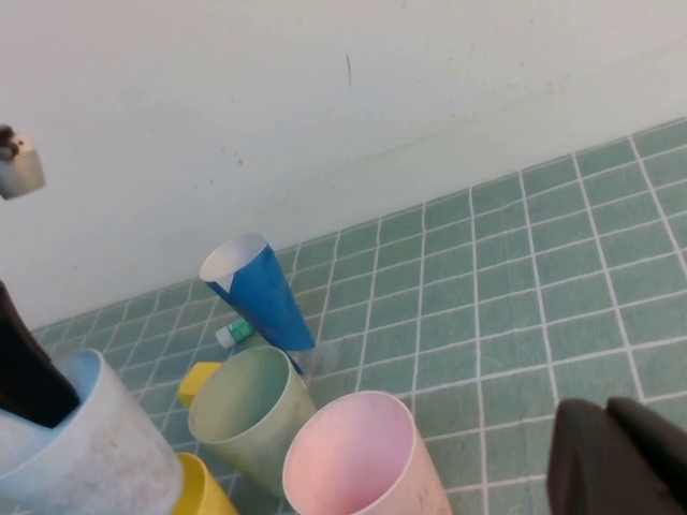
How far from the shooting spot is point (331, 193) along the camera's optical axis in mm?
691

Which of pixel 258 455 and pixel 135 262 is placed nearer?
pixel 258 455

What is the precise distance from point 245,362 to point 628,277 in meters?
0.284

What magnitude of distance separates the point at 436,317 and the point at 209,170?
12.08 inches

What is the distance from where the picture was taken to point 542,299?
19.49 inches

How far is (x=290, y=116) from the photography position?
640 millimetres

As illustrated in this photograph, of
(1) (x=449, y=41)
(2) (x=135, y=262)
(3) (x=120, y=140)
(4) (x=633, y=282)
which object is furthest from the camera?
(2) (x=135, y=262)

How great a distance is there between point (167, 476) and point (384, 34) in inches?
16.28

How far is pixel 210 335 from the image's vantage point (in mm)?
674

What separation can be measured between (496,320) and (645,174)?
190 millimetres

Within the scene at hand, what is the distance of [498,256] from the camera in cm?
55.8

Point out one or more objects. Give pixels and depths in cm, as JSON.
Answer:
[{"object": "pink cup", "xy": [354, 462], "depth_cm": 39.1}]

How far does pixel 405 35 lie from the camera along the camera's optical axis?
0.575m

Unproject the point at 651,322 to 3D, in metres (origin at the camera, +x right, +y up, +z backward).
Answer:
(0.210, -0.038, -0.436)

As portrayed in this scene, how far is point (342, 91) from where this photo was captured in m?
0.616

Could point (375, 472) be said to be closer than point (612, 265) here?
Yes

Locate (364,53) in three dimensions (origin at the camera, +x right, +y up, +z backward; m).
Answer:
(0.026, 0.193, -0.589)

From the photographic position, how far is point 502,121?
61.5 cm
